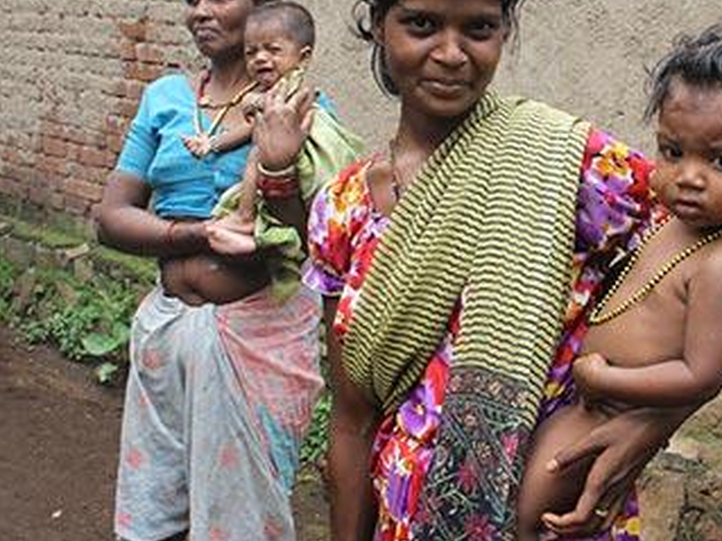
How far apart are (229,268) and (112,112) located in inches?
162

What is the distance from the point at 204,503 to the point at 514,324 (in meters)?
1.41

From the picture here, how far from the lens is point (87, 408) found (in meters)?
5.68

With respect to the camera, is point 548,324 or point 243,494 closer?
point 548,324

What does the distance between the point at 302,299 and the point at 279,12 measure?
2.13ft

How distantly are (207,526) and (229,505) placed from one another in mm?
66

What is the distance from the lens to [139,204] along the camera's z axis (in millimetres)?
2799

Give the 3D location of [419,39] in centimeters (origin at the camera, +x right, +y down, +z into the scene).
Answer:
(8, -31, 157)

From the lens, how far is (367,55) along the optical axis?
15.9 feet

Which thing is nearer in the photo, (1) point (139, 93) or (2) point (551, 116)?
(2) point (551, 116)

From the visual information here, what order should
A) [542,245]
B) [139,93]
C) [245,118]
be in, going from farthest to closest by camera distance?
[139,93], [245,118], [542,245]

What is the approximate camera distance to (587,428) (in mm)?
1574

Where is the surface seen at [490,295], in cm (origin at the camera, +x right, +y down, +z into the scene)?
(17, 3, 152)

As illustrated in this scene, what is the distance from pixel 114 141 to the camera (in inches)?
258

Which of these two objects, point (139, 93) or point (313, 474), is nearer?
point (313, 474)

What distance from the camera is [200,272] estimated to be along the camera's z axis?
269 centimetres

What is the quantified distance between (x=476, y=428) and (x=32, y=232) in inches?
233

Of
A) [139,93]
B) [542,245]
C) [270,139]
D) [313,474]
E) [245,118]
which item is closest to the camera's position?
[542,245]

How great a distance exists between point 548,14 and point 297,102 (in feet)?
6.63

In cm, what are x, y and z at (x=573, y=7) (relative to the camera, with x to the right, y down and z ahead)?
(72, -89, 392)

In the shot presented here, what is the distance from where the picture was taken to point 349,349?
5.52 ft

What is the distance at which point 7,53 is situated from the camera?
7483mm

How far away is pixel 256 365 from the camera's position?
271cm
